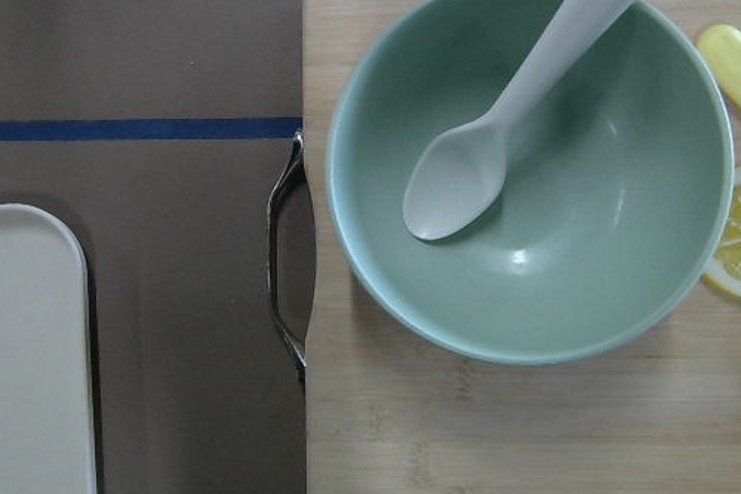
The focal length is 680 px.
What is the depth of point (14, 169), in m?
0.342
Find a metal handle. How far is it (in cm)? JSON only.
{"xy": [292, 177], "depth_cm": 32.8}
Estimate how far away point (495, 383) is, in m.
0.305
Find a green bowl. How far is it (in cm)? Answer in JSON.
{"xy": [605, 224], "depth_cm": 27.0}
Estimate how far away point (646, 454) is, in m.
0.299
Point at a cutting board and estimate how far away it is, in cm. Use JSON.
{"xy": [654, 432], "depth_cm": 29.9}
